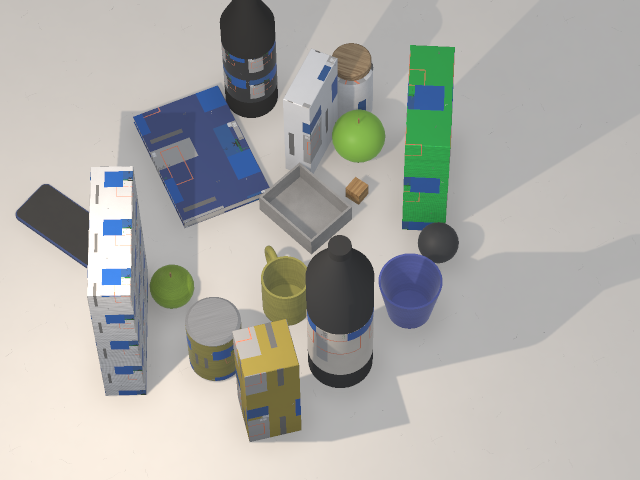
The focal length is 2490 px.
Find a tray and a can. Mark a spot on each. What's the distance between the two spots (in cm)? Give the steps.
Tray: at (305, 208), depth ≈ 349.5 cm
Can: at (212, 337), depth ≈ 327.3 cm
Gap across the image ≈ 21.1 cm
Depth gap = 349.5 - 327.3 = 22.2 cm
Straight-line distance = sqrt(gap across the image^2 + depth gap^2) = sqrt(21.1^2 + 22.2^2) = 30.6 cm
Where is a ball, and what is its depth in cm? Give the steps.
Position in the image: (438, 242)
Edges: (420, 233), (456, 251)
Apparent span = sqrt((456 - 420)^2 + (251 - 233)^2) = 40 px
Real span ≈ 5.5 cm
Distance = focal length * real span / apparent span = 2490 * 5.5 / 40 = 342.4 cm
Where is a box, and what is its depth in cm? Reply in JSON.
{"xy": [311, 111], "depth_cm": 338.1}
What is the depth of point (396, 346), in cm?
338.8
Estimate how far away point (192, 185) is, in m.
3.501
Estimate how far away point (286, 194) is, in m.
3.506
